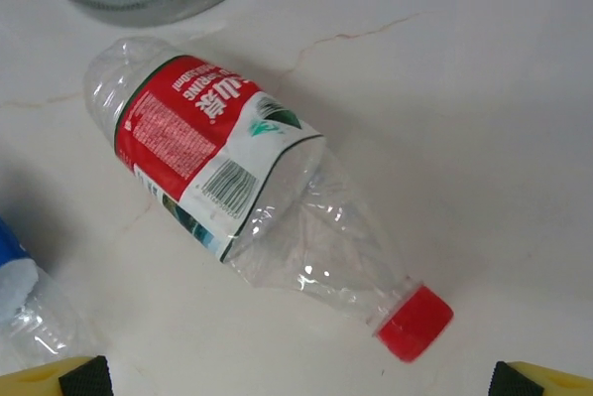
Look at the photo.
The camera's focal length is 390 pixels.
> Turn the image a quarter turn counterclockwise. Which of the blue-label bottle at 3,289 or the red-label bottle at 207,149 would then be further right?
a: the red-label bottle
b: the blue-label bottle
b: the blue-label bottle
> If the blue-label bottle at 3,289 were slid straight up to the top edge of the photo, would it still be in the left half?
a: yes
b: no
a: yes
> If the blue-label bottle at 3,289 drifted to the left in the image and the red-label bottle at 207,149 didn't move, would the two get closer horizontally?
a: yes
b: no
b: no
